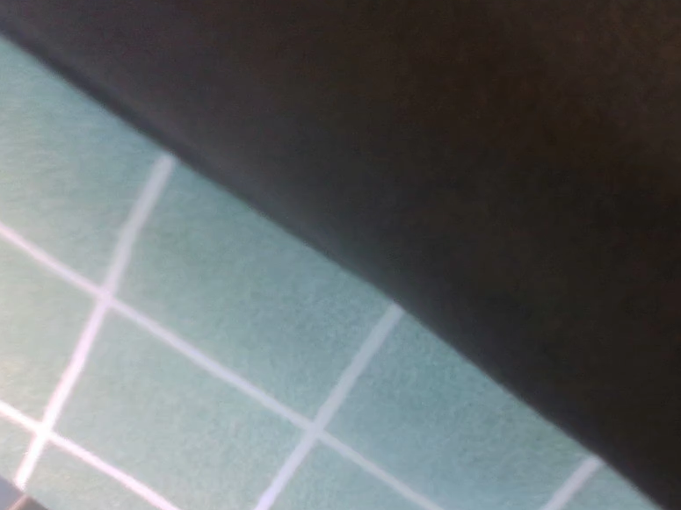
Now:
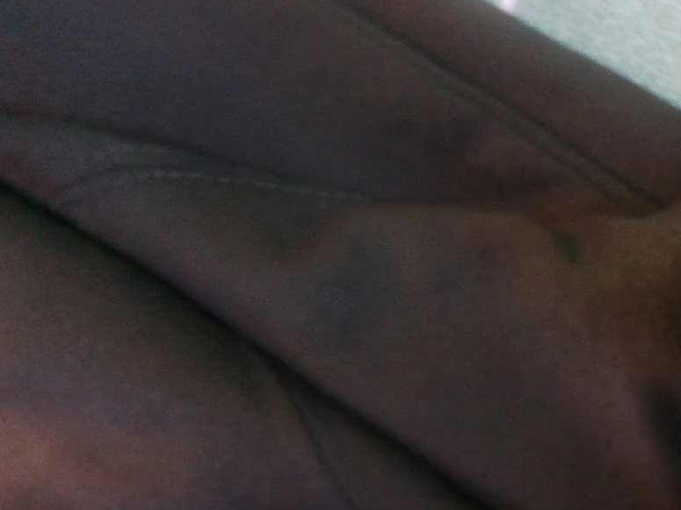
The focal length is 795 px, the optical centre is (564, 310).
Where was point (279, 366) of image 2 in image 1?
out of view
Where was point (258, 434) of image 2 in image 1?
out of view
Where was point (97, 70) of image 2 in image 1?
out of view
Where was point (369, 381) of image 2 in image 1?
out of view
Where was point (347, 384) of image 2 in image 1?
out of view
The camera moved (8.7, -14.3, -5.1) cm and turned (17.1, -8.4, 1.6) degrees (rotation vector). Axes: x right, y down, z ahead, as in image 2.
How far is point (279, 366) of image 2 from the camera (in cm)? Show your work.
Same point in image 1: out of view, so can't triangulate
Depth by eye ~ 16.3 cm
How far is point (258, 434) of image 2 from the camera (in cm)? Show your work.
Same point in image 1: out of view, so can't triangulate
Depth by eye ~ 15.7 cm
